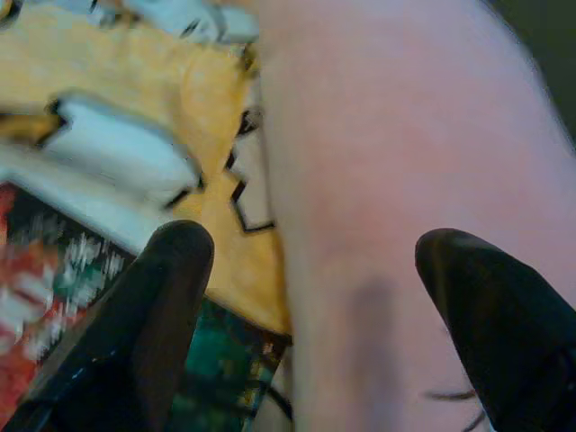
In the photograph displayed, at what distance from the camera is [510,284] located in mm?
71

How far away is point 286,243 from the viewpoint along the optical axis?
0.252m

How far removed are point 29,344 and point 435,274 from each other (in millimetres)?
208

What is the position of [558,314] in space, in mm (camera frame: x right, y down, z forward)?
(47, 17, 64)

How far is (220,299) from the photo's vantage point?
0.245 metres

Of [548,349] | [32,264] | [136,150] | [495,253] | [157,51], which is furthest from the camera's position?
[157,51]

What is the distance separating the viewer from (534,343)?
63 millimetres

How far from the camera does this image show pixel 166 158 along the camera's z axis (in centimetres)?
28.6

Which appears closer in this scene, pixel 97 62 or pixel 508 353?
pixel 508 353

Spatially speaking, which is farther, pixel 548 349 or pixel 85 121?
pixel 85 121

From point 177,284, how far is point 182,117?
11.18 inches

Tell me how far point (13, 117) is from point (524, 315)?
0.312 meters

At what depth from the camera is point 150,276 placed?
0.071 meters

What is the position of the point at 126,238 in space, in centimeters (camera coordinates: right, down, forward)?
(-11.3, 1.6, 24.9)

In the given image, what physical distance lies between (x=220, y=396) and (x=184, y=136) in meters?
0.208

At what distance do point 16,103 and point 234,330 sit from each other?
0.221 metres

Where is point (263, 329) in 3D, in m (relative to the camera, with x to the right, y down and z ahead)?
(-0.019, 0.075, 0.240)

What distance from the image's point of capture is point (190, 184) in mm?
284

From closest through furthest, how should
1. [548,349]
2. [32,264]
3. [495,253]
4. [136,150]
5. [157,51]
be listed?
1. [548,349]
2. [495,253]
3. [32,264]
4. [136,150]
5. [157,51]

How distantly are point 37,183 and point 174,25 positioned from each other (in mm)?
282

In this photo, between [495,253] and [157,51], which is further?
[157,51]

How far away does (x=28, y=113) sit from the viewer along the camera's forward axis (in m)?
0.256

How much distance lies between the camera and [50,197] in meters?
0.246
